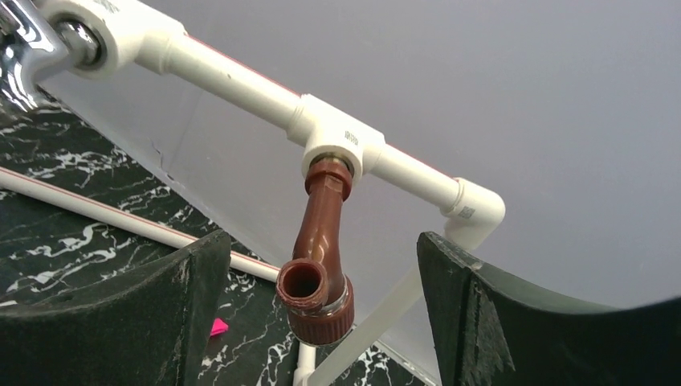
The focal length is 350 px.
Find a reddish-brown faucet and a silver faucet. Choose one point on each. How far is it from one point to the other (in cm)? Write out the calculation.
Reddish-brown faucet: pixel (316, 293), depth: about 13.9 cm
Silver faucet: pixel (43, 50), depth: about 14.7 cm
Difference across the image: about 15.4 cm
Depth difference = 14.7 - 13.9 = 0.8 cm
Straight-line distance = sqrt(difference across the image^2 + depth difference^2) = sqrt(15.4^2 + 0.8^2) = 15.4 cm
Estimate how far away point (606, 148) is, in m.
0.434
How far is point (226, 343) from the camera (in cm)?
48.6
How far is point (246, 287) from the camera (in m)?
0.576
